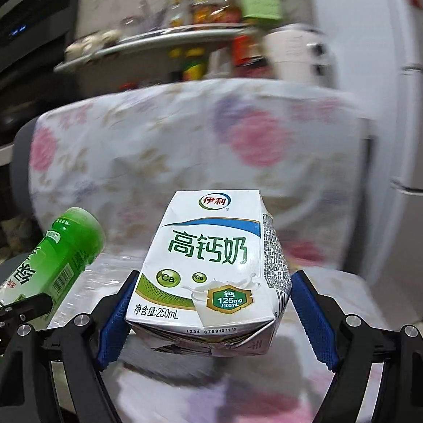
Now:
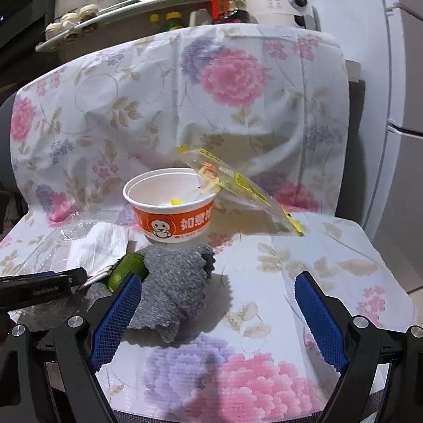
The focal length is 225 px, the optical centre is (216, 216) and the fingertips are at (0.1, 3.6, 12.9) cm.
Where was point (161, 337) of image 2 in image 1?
[189, 380]
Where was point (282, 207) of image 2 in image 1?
[293, 261]
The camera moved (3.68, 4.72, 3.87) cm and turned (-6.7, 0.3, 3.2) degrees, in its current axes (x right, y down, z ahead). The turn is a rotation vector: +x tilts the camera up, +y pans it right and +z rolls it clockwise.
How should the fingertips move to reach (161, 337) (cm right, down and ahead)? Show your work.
Same point in image 1: (189, 380)
Lens distortion: too large to triangulate
Estimated depth ≈ 18.3 cm
Right of the camera ≈ -5.1 cm
Down from the camera ≈ 11.3 cm
Offset = (right, down, depth) - fingertips = (-5.1, 11.3, 18.3) - (0.1, 3.6, 12.9) = (-5.2, 7.7, 5.4) cm
Would the fingertips close on that exact spot? no
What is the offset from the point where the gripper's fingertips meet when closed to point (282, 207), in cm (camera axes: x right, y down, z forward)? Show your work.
Same point in image 1: (293, 261)
Lens distortion: too large to triangulate
Estimated depth ≈ 36.2 cm
Right of the camera ≈ 10.8 cm
Down from the camera ≈ -1.4 cm
Offset = (right, down, depth) - fingertips = (10.8, -1.4, 36.2) - (0.1, 3.6, 12.9) = (10.7, -5.0, 23.3) cm
Would the fingertips close on that exact spot? no
